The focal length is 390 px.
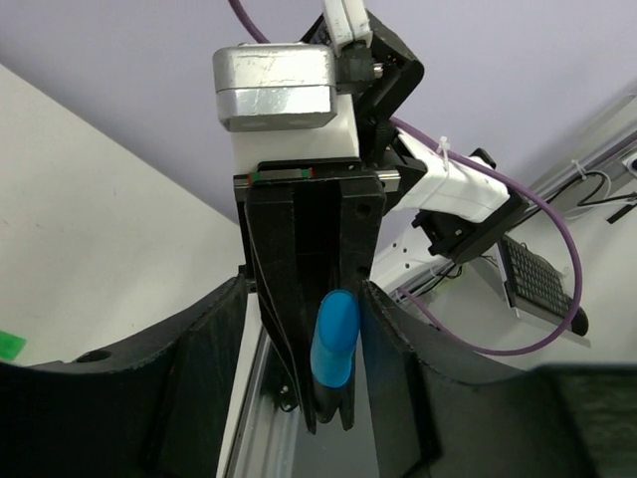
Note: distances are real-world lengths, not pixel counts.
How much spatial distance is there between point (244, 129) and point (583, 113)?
784 millimetres

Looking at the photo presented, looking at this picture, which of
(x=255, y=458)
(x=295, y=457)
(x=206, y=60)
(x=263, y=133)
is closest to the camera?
(x=263, y=133)

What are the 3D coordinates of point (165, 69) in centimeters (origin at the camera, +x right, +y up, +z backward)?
(-28.0, 31.9, -71.5)

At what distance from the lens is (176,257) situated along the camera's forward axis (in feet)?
2.232

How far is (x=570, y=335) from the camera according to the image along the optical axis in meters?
0.888

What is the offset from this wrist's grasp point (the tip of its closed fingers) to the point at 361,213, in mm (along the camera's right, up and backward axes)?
(26, 30, -30)

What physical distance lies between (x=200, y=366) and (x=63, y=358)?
47.6cm

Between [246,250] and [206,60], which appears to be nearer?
[246,250]

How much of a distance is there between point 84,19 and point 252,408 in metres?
0.721

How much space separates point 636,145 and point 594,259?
15.49 inches

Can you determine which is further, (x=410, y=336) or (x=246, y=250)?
(x=246, y=250)

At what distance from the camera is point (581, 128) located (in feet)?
2.393

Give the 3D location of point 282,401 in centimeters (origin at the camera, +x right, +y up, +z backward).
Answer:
(-5.6, -25.5, -61.9)

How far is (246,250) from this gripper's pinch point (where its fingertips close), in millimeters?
79

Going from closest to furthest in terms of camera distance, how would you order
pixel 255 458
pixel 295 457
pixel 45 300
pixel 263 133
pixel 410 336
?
1. pixel 410 336
2. pixel 263 133
3. pixel 45 300
4. pixel 255 458
5. pixel 295 457

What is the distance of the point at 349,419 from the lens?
19.6 cm

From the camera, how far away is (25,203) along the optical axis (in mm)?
553

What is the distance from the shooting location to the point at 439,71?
2.258 feet

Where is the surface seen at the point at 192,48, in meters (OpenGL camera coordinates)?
(-0.223, 0.345, -0.691)

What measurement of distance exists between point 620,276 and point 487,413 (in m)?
1.249

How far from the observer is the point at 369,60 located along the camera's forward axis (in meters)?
0.145

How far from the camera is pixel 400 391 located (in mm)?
76

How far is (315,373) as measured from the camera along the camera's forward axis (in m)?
0.161

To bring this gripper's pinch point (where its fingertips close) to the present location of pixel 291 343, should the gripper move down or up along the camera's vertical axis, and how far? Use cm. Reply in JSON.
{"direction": "down", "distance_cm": 3.2}

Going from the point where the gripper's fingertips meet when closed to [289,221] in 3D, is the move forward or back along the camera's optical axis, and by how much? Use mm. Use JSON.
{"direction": "forward", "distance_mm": 25}

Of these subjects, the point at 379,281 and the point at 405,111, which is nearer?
the point at 379,281

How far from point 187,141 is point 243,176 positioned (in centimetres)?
67.4
